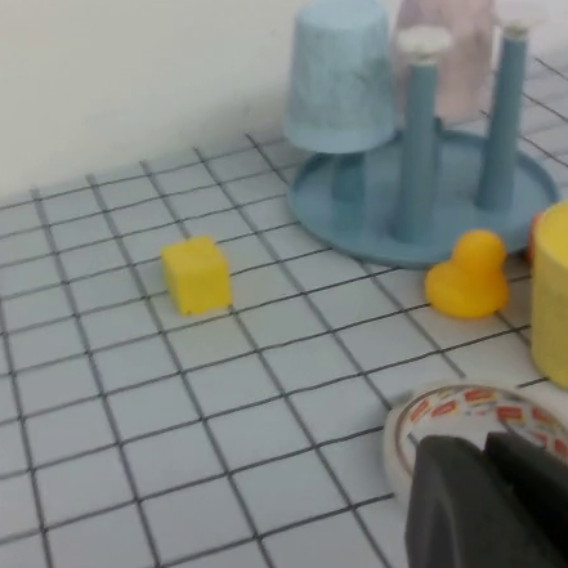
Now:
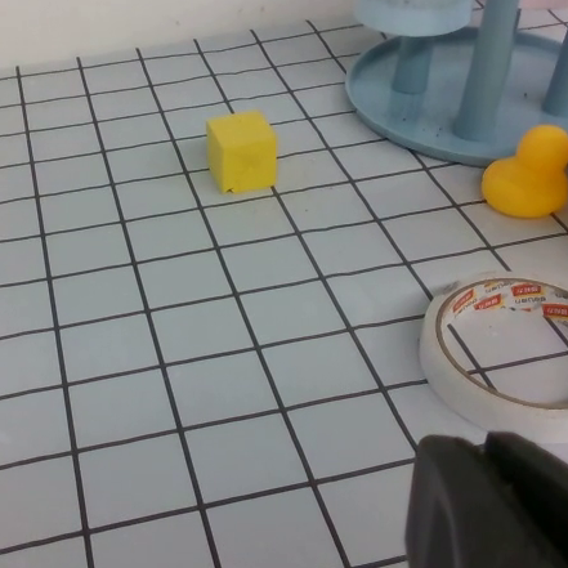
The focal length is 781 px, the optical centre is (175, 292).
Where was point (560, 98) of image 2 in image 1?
[492, 194]
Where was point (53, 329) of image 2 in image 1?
[27, 469]
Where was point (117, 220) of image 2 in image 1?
[83, 352]
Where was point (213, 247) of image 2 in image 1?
[177, 372]
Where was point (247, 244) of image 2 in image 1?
[210, 366]
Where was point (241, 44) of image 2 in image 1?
[186, 163]
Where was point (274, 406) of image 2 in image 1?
[248, 534]
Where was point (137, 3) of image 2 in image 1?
[87, 135]
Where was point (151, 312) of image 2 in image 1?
[122, 445]
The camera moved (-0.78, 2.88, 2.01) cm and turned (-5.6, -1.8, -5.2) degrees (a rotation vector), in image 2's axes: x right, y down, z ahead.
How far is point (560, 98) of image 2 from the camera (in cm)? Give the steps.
Match in image 1: (492, 194)
Lens distortion: small
Without the rotation = (492, 194) rotated by (5.6, 1.8, 5.2) degrees = (538, 145)
Shift in y = 145 - 98 = 47 px
Pixels from centre = 145 - 292 = -147 px
Depth = (focal length * move down - pixels from centre * move ahead) / shift = (781 * 2.88 - (-147) * 2.01) / 47 = (2249.28 - (-295.47)) / 47 = 2544.75 / 47 = 54.1 cm
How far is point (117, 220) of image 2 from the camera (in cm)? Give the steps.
Match in image 1: (83, 352)
Lens distortion: small
Without the rotation = (83, 352) rotated by (5.6, 1.8, 5.2) degrees = (106, 268)
Shift in y = 268 - 220 = 48 px
Pixels from centre = 268 - 292 = -24 px
Depth = (focal length * move down - pixels from centre * move ahead) / shift = (781 * 2.88 - (-24) * 2.01) / 48 = (2249.28 - (-48.24)) / 48 = 2297.52 / 48 = 47.9 cm
